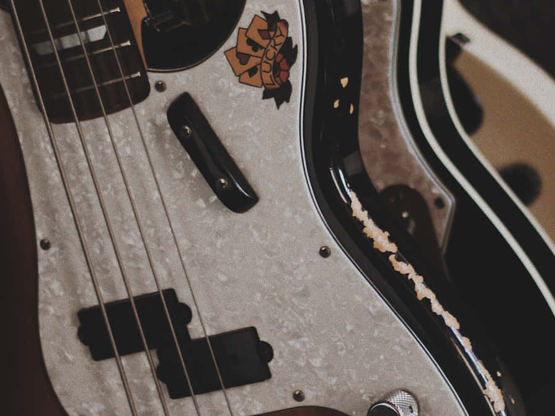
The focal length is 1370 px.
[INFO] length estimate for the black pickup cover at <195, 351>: 11.2cm.
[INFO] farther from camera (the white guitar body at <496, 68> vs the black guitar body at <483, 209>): The white guitar body.
